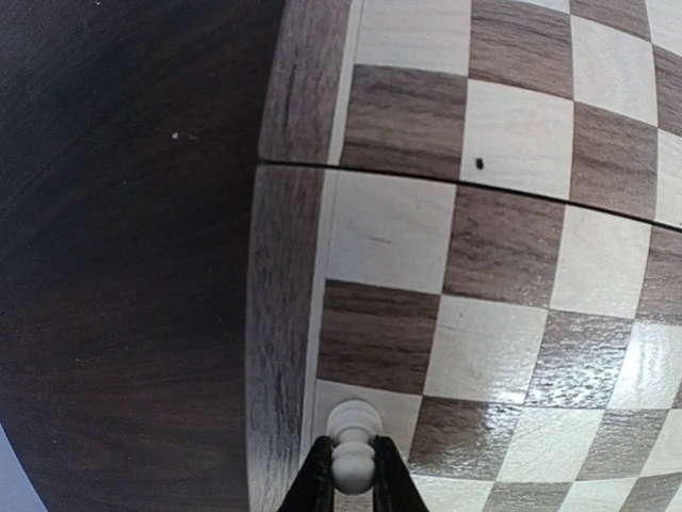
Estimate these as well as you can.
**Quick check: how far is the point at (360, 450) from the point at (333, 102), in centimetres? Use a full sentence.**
The straight-line distance between the point at (360, 450) and the point at (333, 102) is 9.0cm.

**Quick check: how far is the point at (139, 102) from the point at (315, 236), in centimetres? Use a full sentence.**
The straight-line distance between the point at (139, 102) and the point at (315, 236) is 10.8cm.

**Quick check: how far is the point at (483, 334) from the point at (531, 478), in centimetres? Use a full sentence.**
The straight-line distance between the point at (483, 334) and the point at (531, 478) is 5.7cm.

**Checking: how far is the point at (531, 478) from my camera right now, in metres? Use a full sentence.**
The range from the camera to the point at (531, 478) is 0.094m.

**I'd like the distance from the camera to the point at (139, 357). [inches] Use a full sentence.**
In this image, the depth of the point at (139, 357) is roughly 5.5in.

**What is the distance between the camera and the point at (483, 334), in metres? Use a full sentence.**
The range from the camera to the point at (483, 334) is 0.091m.

